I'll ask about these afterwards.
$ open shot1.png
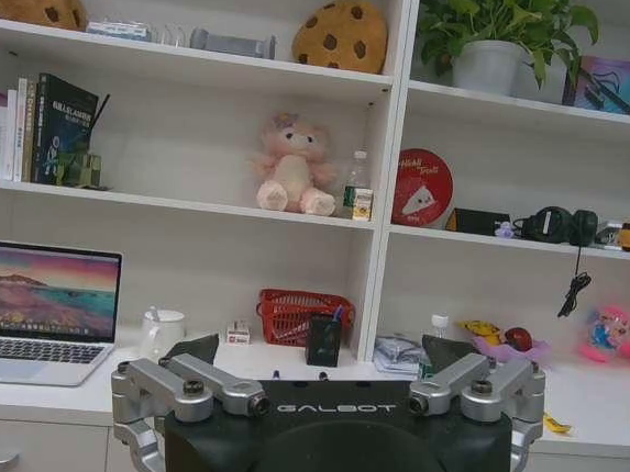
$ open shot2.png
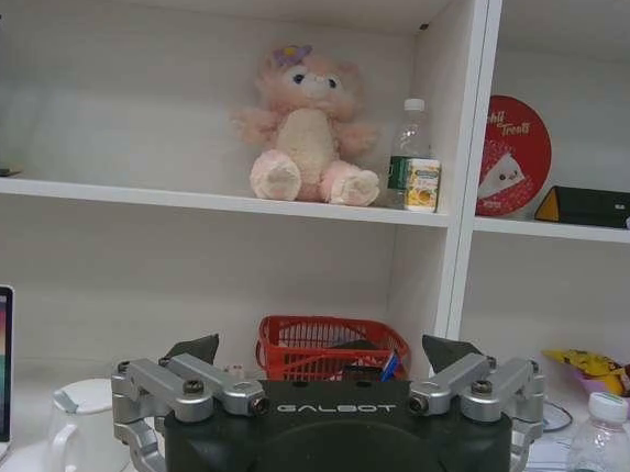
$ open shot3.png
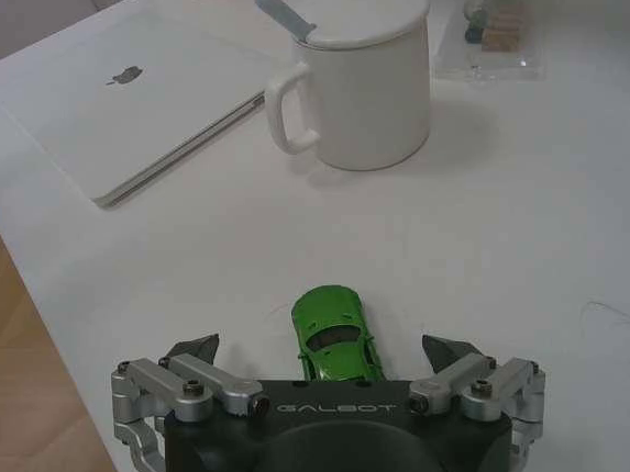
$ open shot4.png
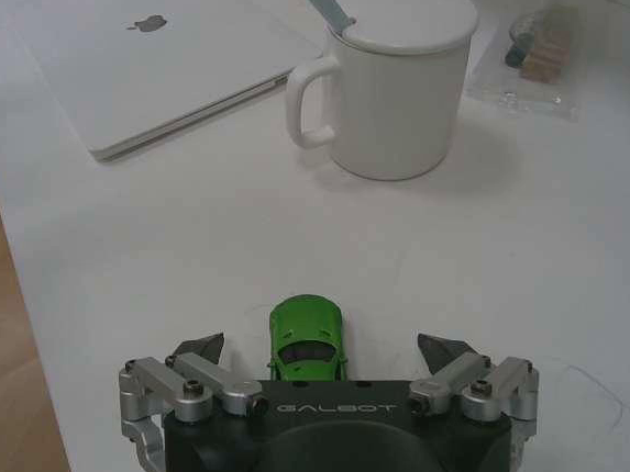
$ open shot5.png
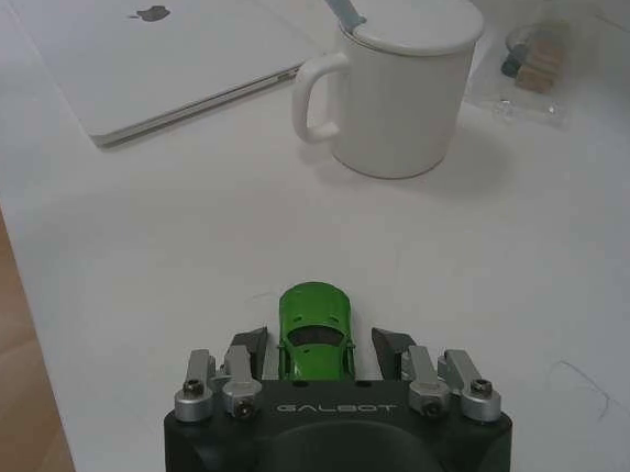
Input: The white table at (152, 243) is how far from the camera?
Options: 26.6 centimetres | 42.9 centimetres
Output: 26.6 centimetres
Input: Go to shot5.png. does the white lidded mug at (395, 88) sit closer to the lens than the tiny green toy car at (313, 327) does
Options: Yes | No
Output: No
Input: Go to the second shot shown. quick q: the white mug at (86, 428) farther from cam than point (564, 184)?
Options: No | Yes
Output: No
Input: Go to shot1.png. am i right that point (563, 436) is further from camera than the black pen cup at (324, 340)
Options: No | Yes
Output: No
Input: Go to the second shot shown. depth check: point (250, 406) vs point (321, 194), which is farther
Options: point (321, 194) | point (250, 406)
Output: point (321, 194)
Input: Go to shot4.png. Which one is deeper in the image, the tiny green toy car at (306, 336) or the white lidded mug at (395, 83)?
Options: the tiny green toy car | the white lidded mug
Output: the white lidded mug
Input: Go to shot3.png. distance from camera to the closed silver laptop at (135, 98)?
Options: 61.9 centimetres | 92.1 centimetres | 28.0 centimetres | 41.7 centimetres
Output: 41.7 centimetres
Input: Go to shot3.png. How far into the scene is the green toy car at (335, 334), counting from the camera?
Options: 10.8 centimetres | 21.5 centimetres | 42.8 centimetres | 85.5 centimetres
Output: 21.5 centimetres
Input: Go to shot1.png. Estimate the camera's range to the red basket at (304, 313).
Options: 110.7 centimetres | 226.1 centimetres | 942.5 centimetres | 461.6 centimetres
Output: 110.7 centimetres
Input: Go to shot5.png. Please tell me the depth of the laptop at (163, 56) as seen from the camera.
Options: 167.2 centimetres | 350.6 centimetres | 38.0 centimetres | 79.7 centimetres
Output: 38.0 centimetres
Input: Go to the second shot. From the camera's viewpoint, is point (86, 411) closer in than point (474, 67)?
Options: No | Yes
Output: Yes
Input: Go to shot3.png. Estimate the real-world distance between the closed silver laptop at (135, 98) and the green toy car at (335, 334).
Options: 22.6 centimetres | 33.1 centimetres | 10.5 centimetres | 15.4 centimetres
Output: 33.1 centimetres
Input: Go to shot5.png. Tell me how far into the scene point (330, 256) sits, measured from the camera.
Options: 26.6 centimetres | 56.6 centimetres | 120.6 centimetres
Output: 26.6 centimetres
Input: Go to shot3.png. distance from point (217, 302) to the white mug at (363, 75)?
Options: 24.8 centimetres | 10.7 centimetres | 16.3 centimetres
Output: 16.3 centimetres
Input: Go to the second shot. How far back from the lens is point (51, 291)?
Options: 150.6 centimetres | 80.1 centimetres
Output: 80.1 centimetres
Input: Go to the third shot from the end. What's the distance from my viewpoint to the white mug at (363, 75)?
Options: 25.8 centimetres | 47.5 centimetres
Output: 25.8 centimetres
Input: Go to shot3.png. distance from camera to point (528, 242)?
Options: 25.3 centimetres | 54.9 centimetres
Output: 25.3 centimetres
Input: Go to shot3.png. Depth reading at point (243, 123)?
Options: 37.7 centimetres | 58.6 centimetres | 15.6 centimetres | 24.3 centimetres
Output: 37.7 centimetres
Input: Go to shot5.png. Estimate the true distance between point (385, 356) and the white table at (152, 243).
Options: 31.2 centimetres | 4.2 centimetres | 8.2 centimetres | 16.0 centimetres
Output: 16.0 centimetres
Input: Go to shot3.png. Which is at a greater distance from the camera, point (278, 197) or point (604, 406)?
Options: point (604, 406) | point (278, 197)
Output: point (278, 197)
